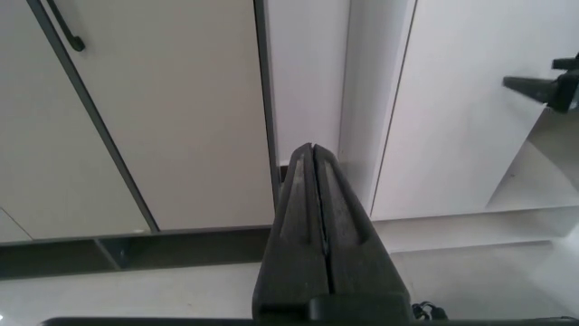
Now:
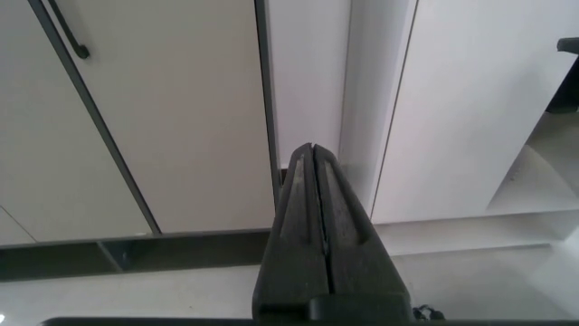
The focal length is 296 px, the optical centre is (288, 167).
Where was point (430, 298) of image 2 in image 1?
[430, 296]
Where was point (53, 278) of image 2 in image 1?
[52, 277]
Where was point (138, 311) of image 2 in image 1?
[137, 310]
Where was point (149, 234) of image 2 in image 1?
[147, 231]
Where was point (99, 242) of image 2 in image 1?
[96, 239]
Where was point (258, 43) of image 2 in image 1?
[256, 38]
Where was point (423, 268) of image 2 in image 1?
[423, 266]
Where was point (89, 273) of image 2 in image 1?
[87, 272]
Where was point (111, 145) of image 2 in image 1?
[108, 142]
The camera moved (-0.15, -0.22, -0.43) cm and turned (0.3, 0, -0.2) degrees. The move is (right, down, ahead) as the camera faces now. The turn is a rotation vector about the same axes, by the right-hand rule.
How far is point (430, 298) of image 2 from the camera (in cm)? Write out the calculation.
Same point in image 1: (430, 296)
Lens distortion: small
Corrected for the turn = (430, 296) rotated by (-0.3, 0, 0.2) degrees = (430, 298)
Disparity in x = 430 − 430 = 0 px, too small to triangulate
Depth by eye ≈ 65.2 cm
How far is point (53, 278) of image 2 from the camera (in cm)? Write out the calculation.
Same point in image 1: (52, 277)
Lens distortion: small
Corrected for the turn = (52, 277) rotated by (-0.3, 0, 0.2) degrees = (51, 278)
Disparity in x = 51 − 53 = -2 px, too small to triangulate
Depth by eye ≈ 71.0 cm
